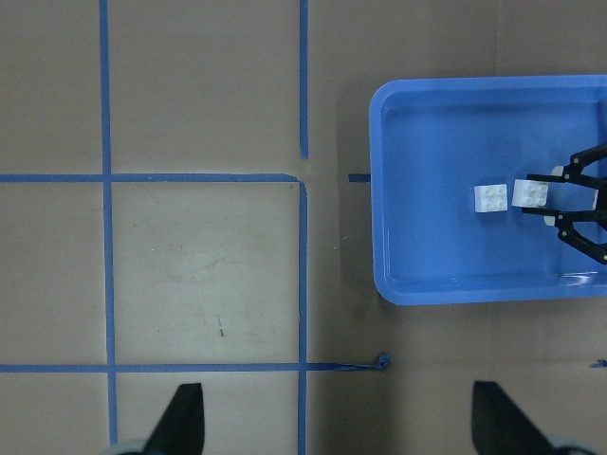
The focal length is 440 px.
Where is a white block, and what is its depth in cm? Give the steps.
Position in the image: (489, 196)
Endpoints: (475, 199), (507, 197)
Size in pixels = √((507 - 475)² + (199 - 197)²) = 32 px
True size ≈ 3.8 cm
Depth = focal length × true size / size in pixels = 440 × 3.8 / 32 = 52.2 cm
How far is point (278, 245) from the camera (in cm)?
54.8
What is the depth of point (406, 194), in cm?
54.6
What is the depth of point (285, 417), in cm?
56.2
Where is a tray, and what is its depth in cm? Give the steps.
Position in the image: (448, 136)
Endpoints: (487, 77), (493, 300)
Size in pixels = √((493 - 487)² + (300 - 77)²) = 223 px
True size ≈ 26.2 cm
Depth = focal length × true size / size in pixels = 440 × 26.2 / 223 = 51.7 cm
